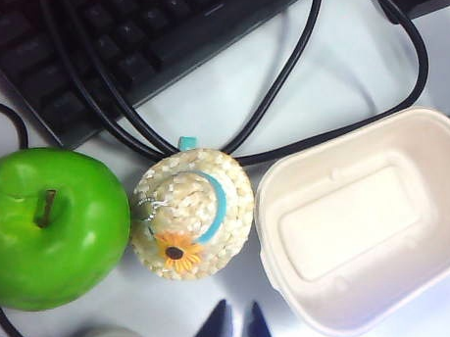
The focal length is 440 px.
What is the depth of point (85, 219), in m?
0.210
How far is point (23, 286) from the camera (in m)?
0.197
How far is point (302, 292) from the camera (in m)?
0.297
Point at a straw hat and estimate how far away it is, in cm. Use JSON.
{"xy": [193, 197], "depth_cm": 23.5}
